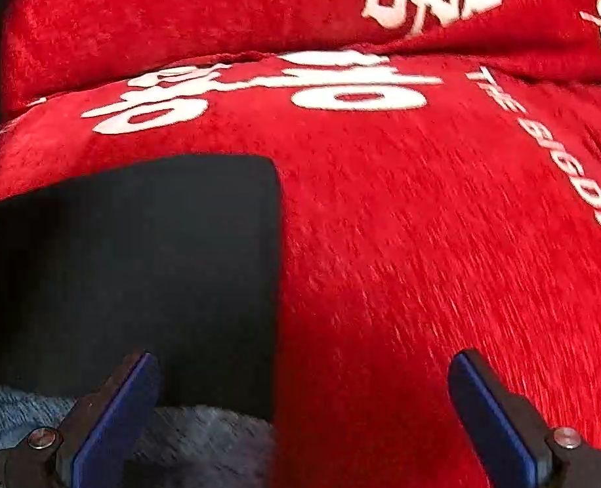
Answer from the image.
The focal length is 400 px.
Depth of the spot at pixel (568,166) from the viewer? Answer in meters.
0.276 m
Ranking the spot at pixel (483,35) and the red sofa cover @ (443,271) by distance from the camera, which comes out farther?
The spot at pixel (483,35)
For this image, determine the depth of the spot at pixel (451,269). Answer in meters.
0.206 m
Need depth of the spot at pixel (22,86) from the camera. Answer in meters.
0.453 m
